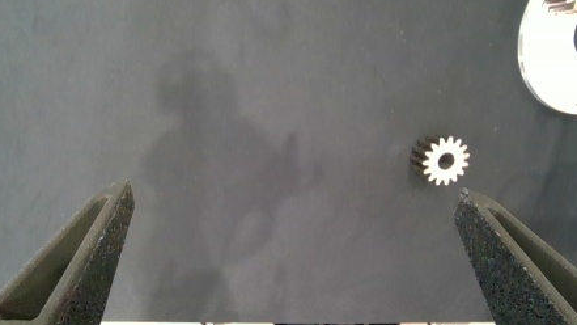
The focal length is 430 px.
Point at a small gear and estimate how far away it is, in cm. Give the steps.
Location: (440, 153)
Edge pixels: (411, 163), (466, 159)
Span in pixels = √((466 - 411)² + (163 - 159)²) = 55 px
Physical span ≈ 4.5 cm
Depth = focal length × physical span / span in pixels = 430 × 4.5 / 55 = 35.2 cm
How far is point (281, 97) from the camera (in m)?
0.352
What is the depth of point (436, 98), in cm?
36.4
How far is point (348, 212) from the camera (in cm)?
39.1
